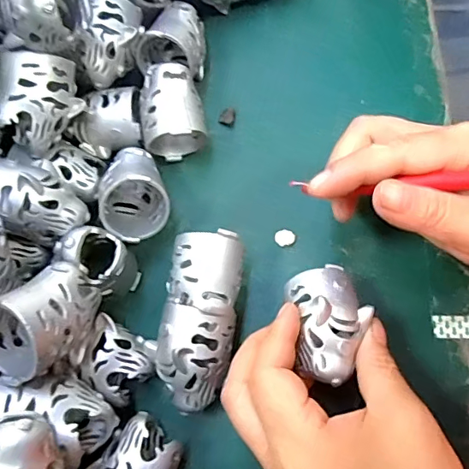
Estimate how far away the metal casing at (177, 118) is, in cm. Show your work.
Edge pixels: (163, 63), (179, 160)
True size ≈ 6.1 cm
Size in the image = √((179 − 163)² + (160 − 63)²) = 98 px
Focal length ≈ 480 px
Depth = focal length × true size / size in the image = 480 × 6.1 / 98 = 29.9 cm
